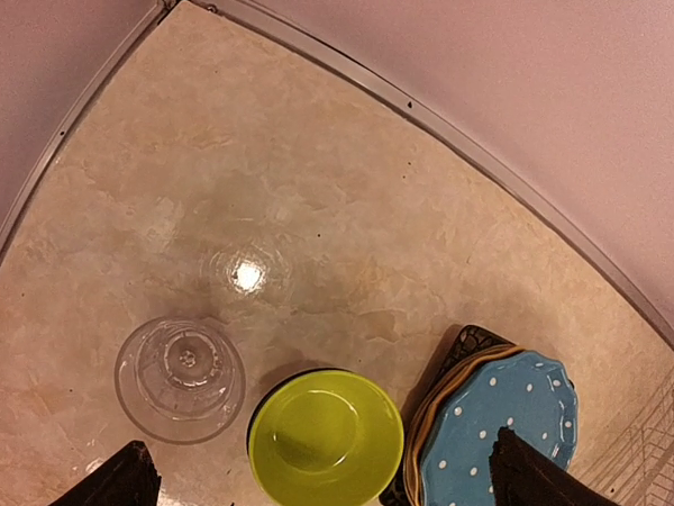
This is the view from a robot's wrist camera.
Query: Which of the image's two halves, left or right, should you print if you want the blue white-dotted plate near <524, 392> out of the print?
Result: Left
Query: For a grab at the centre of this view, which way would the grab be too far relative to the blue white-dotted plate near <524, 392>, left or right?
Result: Left
